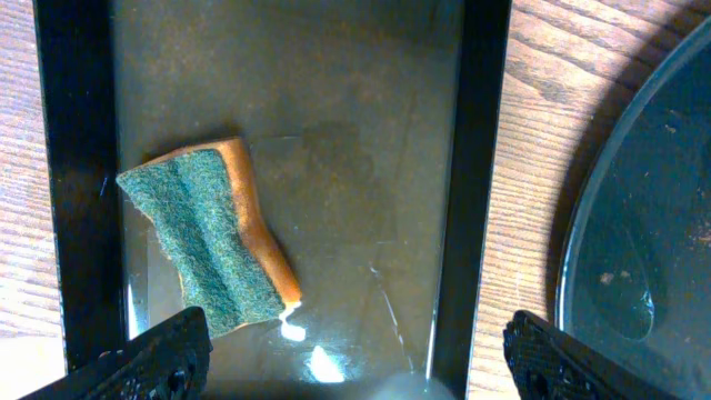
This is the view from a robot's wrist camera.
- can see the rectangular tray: Y
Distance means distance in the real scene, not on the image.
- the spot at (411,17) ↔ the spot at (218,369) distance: 22.2 cm
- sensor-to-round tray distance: 21.1 cm
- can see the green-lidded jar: N
